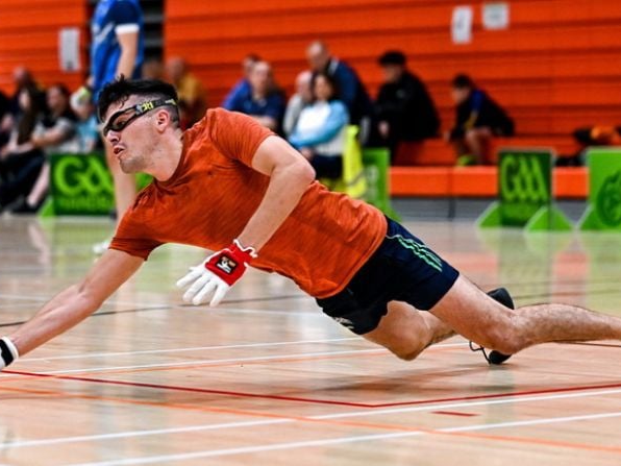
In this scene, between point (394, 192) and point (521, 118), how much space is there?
6.08 ft

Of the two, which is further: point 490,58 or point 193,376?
point 490,58

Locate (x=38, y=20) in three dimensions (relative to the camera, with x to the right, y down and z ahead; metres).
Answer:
(-4.28, -3.34, 25.58)

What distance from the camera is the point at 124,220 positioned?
5.40 metres

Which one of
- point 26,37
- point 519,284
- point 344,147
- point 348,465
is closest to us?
point 348,465

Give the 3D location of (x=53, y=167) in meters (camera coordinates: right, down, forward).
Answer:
(-3.17, -0.81, 20.14)

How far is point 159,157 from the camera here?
5.24 meters

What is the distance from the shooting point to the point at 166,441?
4232 mm

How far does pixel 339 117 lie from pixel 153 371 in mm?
11348

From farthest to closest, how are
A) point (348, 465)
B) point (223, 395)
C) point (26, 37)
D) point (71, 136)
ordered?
point (26, 37) → point (71, 136) → point (223, 395) → point (348, 465)

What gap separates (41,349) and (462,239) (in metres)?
8.47

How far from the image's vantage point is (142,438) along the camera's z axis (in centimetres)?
429

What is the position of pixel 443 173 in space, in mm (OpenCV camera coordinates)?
(1516, -678, 18589)

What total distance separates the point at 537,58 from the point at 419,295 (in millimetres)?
14489

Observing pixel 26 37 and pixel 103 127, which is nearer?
pixel 103 127

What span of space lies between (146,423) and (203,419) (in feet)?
0.56

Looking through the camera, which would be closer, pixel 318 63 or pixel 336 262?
pixel 336 262

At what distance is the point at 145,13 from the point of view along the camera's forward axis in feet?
78.6

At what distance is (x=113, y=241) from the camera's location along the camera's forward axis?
547 centimetres

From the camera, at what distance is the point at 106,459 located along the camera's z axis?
3.95 meters

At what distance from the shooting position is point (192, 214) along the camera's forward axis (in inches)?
209

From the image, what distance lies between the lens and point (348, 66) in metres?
19.9

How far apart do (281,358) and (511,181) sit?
11257mm
